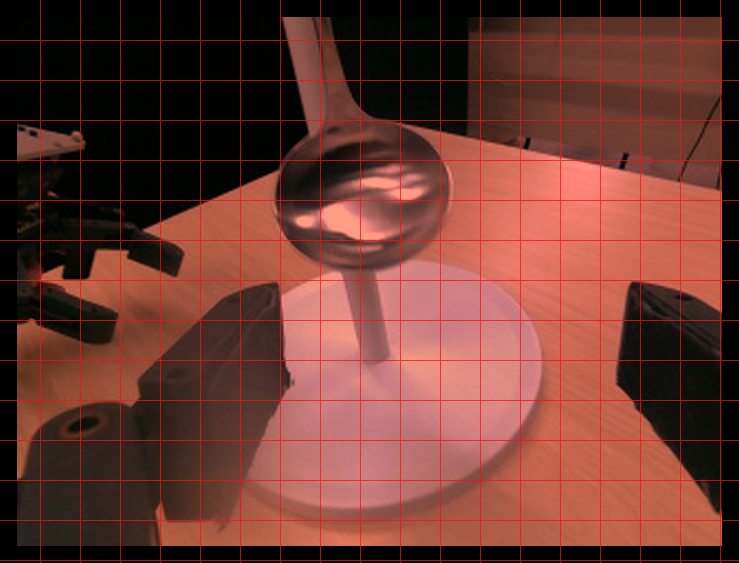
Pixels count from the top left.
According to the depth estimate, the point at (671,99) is 127.3 centimeters from the camera.
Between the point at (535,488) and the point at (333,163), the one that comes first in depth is the point at (333,163).
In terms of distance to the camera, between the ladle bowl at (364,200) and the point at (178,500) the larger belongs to the ladle bowl at (364,200).
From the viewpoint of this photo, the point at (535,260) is 38.5 centimeters away.
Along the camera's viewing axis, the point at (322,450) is 25.5 centimeters out.
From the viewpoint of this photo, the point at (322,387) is 29.2 centimeters away.
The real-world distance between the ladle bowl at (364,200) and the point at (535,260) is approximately 24.5 centimeters.
